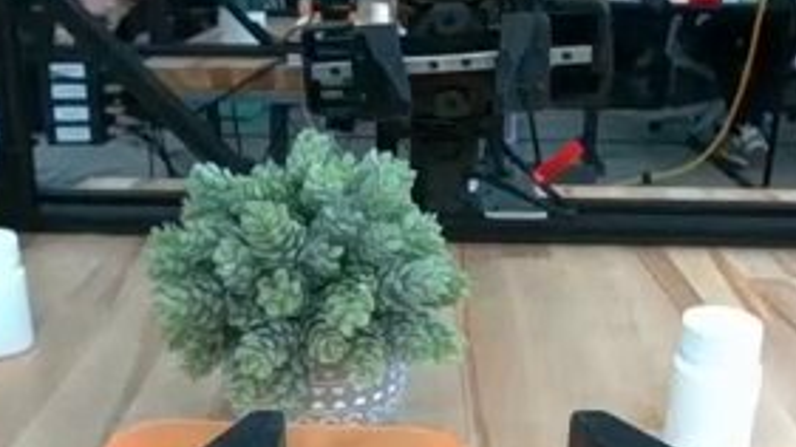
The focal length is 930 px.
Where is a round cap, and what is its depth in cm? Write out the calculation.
Pixel: (720, 332)
Opposite edges: (681, 336), (763, 336)
Span in pixels = 763 - 681 = 82 px
Real span ≈ 3.6 cm
Depth = focal length × real span / span in pixels = 930 × 3.6 / 82 = 40.8 cm
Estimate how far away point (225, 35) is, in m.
1.938
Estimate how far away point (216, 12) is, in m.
1.988
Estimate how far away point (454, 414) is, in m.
0.490
